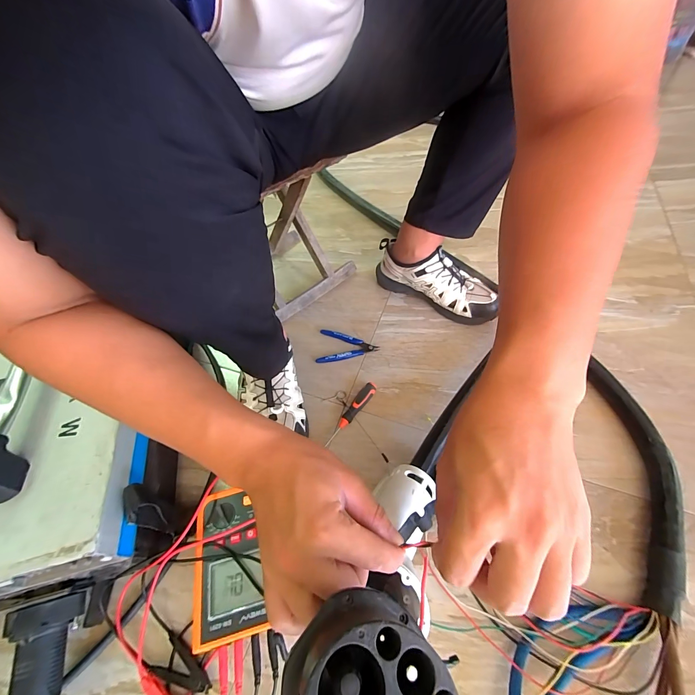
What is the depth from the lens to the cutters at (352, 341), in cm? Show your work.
Edge pixels: (316, 362), (378, 347)
Actual size across the line of sight ≈ 12.8 cm
Apparent size = √((378 − 316)² + (362 − 347)²) = 64 px
Focal length ≈ 310 px
Distance from the camera = focal length × actual size / apparent size = 310 × 12.8 / 64 = 62.0 cm
